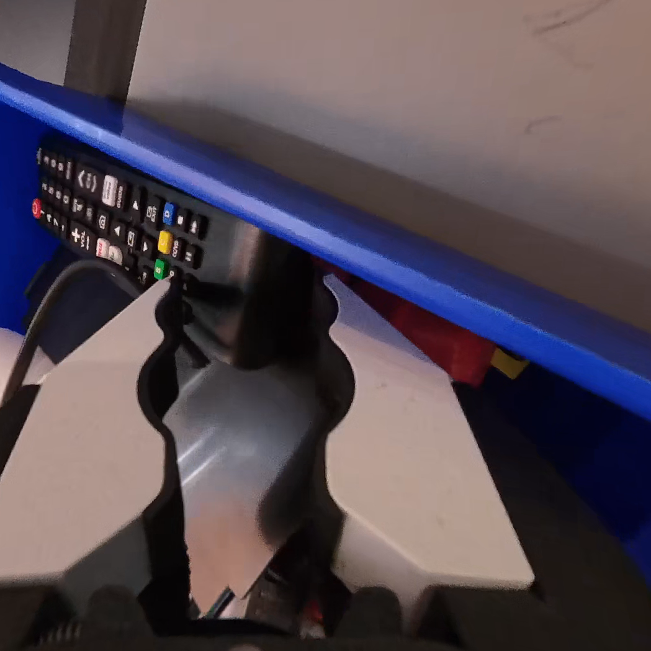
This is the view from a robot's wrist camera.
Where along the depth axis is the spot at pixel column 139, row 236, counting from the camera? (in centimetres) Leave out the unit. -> 16.6
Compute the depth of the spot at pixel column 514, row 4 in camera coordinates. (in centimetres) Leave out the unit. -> 16.0
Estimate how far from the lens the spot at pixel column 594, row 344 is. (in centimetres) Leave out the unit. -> 8.9
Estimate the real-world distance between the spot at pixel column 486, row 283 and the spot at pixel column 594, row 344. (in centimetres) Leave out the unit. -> 2.7
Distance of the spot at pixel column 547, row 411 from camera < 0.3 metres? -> Yep.
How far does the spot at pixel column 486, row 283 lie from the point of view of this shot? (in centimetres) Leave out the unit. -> 11.0
